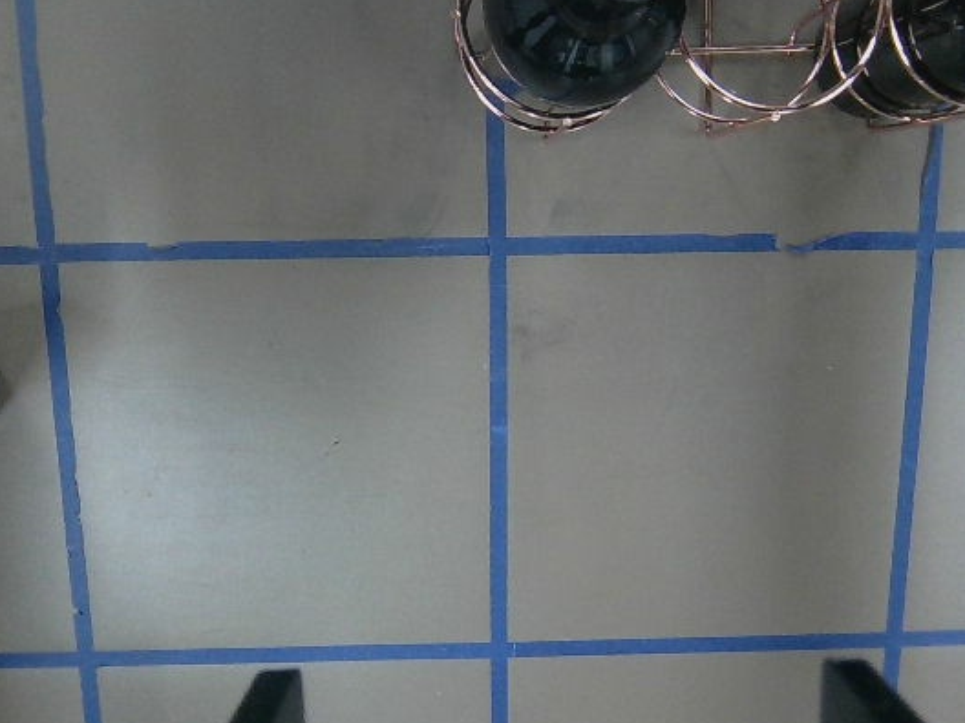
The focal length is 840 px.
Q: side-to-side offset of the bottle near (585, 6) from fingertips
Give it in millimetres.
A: Close to 16 mm to the right.
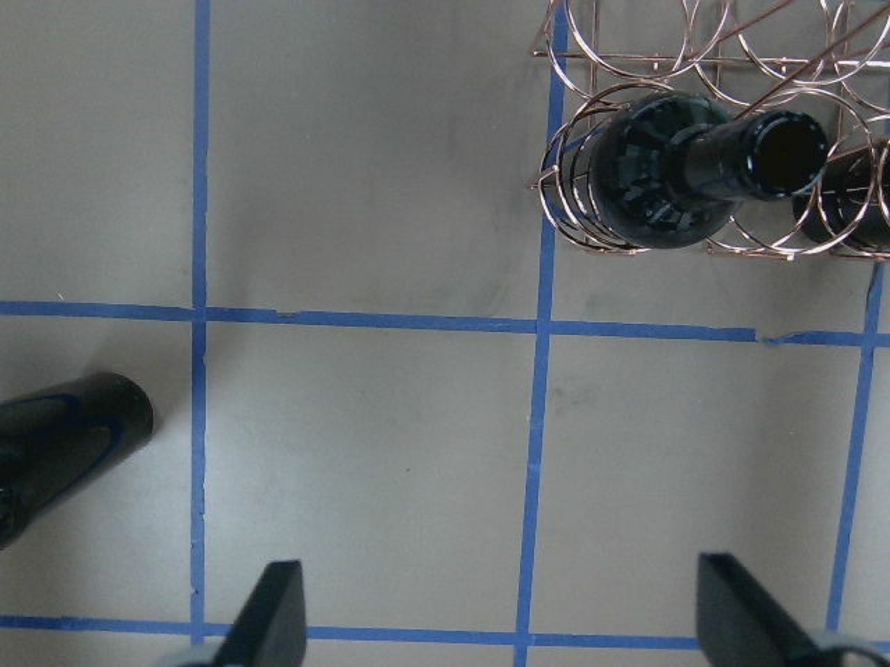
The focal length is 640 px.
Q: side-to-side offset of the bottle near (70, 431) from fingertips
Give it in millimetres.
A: Close to 229 mm to the left.
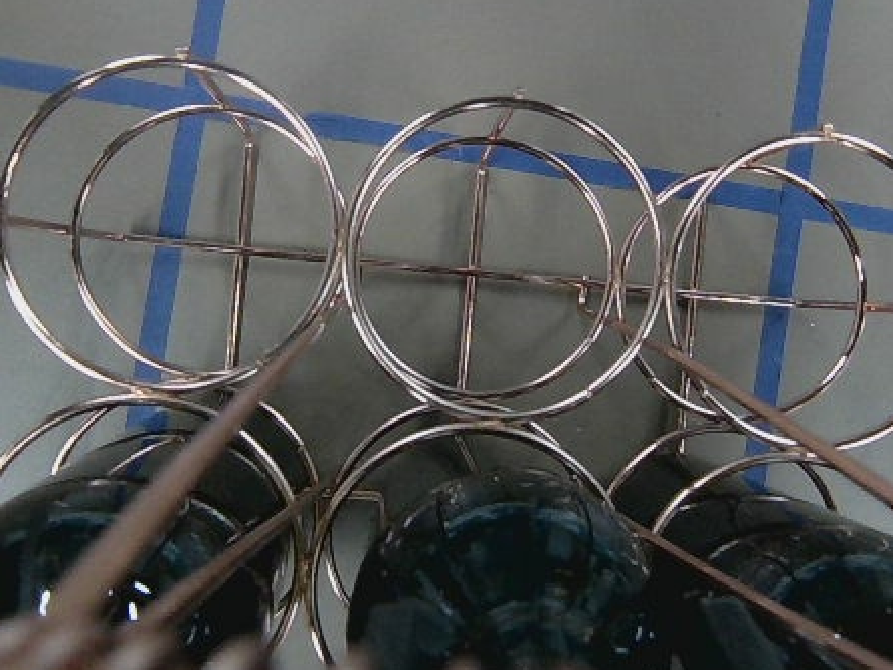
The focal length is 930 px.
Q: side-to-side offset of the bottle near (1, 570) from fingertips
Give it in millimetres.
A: Close to 110 mm to the left.
